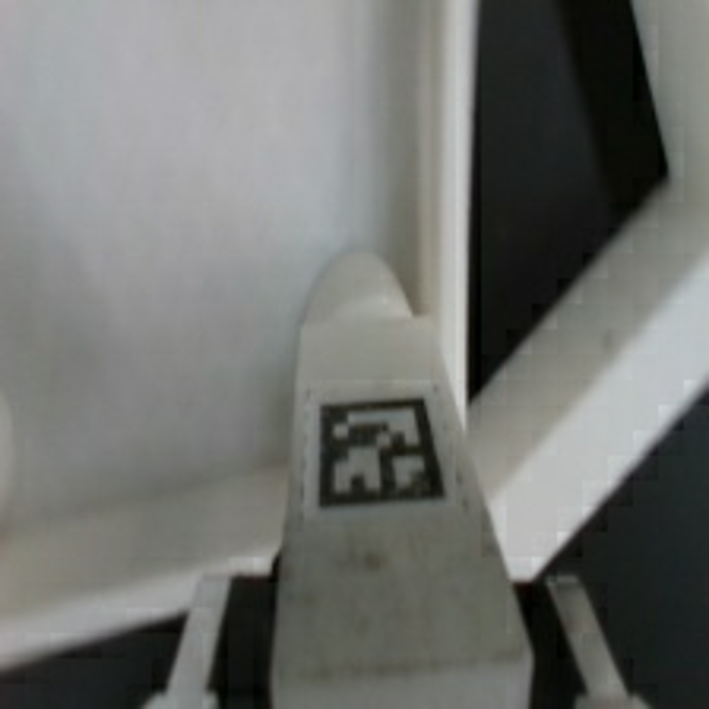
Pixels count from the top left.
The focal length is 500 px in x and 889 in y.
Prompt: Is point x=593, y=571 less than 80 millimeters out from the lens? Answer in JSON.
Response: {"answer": false}

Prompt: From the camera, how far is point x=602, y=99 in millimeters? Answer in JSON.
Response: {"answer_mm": 146}

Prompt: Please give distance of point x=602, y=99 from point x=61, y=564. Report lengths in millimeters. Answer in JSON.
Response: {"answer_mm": 174}

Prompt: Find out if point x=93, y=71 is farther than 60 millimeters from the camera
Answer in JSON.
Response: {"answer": true}

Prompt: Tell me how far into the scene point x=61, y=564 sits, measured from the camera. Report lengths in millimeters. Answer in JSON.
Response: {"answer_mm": 145}

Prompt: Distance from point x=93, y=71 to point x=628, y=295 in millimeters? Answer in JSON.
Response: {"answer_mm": 149}

